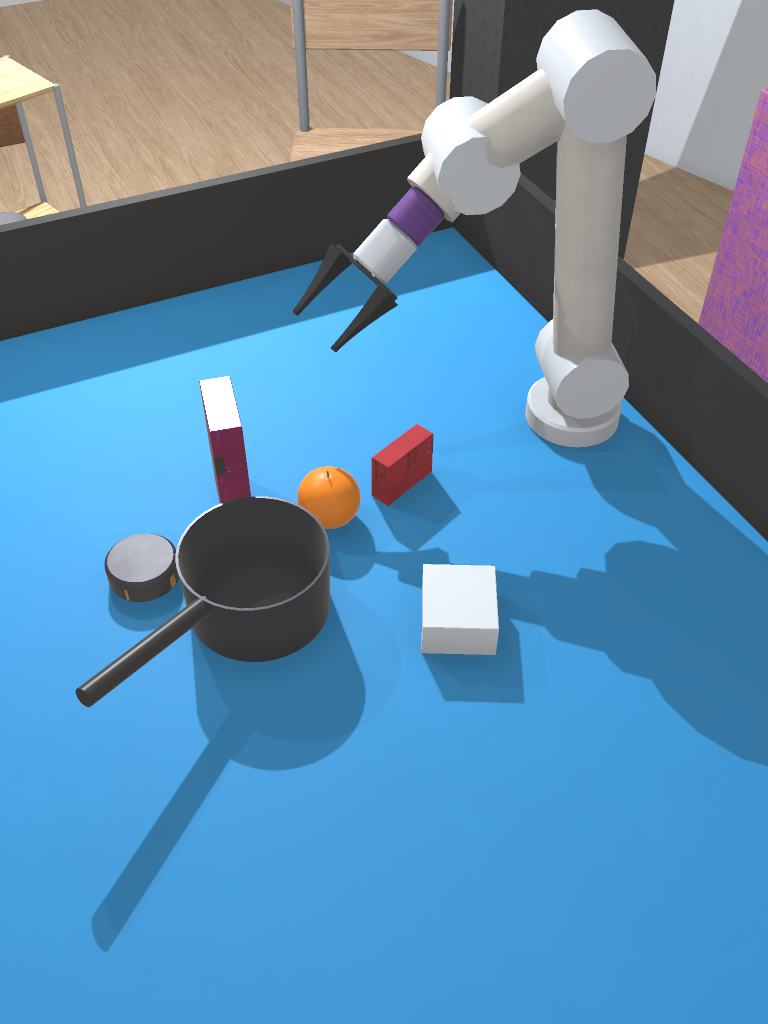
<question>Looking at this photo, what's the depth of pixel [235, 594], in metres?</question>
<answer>That's 1.198 m.</answer>
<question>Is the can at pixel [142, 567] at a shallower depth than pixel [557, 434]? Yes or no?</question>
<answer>yes</answer>
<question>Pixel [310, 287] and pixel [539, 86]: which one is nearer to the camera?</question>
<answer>The nearer one is pixel [539, 86].</answer>
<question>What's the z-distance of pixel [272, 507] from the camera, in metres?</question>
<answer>Roughly 1.190 m.</answer>
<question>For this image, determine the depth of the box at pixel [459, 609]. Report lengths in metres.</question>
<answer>Estimated at 1.127 m.</answer>
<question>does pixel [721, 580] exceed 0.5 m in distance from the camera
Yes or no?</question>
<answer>yes</answer>
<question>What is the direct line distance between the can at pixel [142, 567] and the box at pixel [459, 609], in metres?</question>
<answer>They're about 0.373 m apart.</answer>
